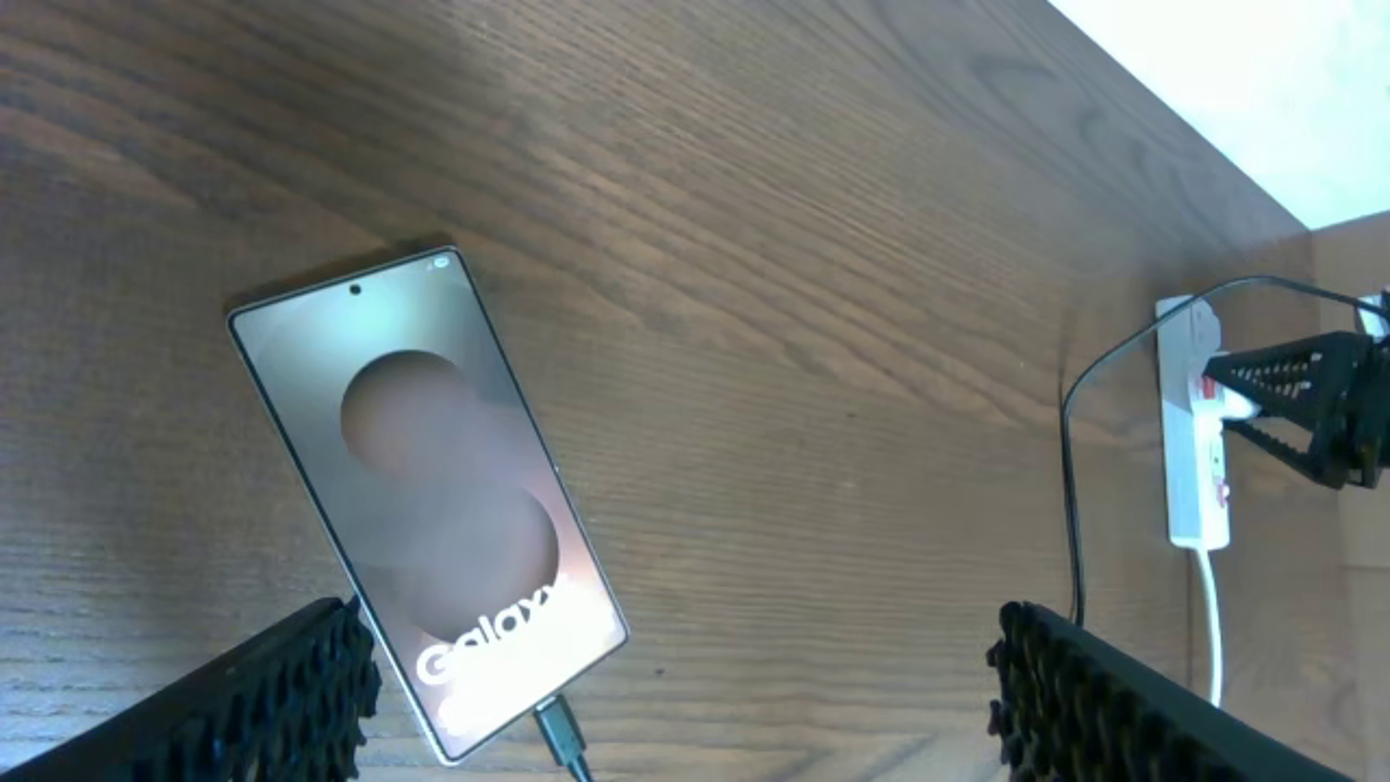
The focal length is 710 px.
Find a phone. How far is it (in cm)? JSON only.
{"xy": [370, 348], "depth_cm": 23.4}
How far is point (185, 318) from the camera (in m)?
0.213
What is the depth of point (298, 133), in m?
0.237
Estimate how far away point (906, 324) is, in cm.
40.8
